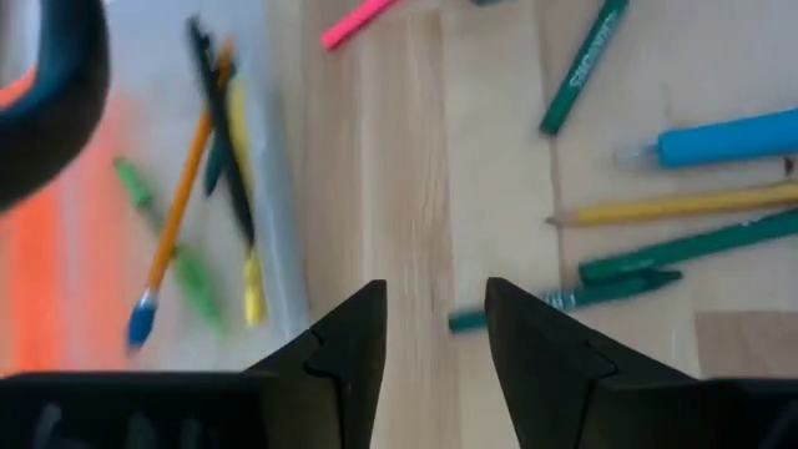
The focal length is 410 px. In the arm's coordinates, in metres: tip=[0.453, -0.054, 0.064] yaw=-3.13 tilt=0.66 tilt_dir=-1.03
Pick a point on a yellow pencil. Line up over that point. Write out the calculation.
Yellow pencil: pixel (771, 195)
Where the gripper would land: (484, 304)
Offset right in the image ≈ 0.099 m
Offset up in the image ≈ 0.035 m
Image right, in the arm's axes = (cos(yaw), sin(yaw)) = (cos(-3.13), sin(-3.13)) = (-1.000, -0.012)
Image up, in the arm's axes = (-sin(yaw), cos(yaw)) = (0.012, -1.000)
Move = offset right × image right + offset up × image up = 0.099 × (-1.000, -0.012) + 0.035 × (0.012, -1.000) = (-0.099, -0.036) m
New position = tip + move = (0.453, -0.054) + (-0.099, -0.036) = (0.354, -0.090) m
Distance to move = √((-0.099)² + (-0.036)²) = 0.105 m
Lined up before moving (within 0.02 m)? 0.105 ≥ 0.02, so no
